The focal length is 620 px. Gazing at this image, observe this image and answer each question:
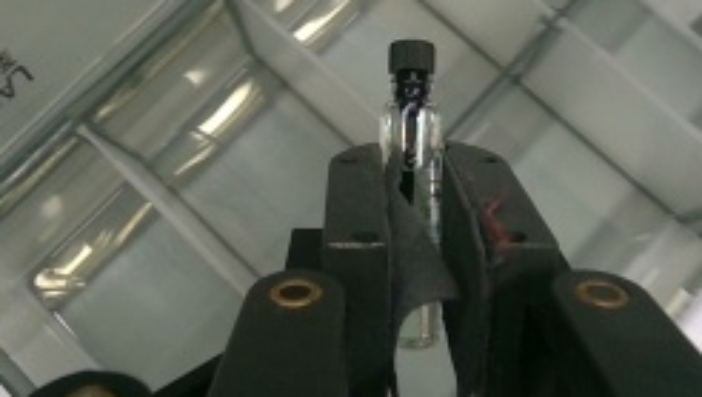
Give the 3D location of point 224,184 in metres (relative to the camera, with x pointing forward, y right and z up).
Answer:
(0.181, -0.037, 0.004)

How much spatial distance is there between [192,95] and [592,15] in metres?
0.125

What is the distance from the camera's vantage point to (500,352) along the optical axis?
0.227 ft

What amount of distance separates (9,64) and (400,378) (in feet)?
0.454

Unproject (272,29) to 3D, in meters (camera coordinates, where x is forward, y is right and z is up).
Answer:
(0.150, -0.019, 0.041)

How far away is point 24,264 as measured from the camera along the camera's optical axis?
0.585 ft

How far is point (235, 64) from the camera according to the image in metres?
0.187

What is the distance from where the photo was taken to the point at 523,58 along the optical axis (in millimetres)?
167

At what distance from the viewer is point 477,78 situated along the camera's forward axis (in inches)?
7.31

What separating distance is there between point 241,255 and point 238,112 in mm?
42

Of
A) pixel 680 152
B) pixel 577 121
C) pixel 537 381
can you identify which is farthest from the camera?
pixel 577 121

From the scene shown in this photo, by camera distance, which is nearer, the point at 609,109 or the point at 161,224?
the point at 609,109

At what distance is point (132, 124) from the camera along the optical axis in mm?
183

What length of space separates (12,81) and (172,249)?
6.3 cm

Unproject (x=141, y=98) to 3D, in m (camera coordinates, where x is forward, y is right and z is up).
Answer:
(0.184, -0.063, 0.030)

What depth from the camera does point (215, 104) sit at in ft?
0.606

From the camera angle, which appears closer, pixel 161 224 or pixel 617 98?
pixel 617 98

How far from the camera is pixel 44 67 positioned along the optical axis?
7.44 inches

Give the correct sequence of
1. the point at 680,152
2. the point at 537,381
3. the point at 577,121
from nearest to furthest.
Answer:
the point at 537,381
the point at 680,152
the point at 577,121

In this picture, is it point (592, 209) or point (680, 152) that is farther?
point (592, 209)

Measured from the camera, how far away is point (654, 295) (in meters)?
0.176

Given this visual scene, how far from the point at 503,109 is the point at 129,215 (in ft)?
0.375

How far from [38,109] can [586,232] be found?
0.156 m
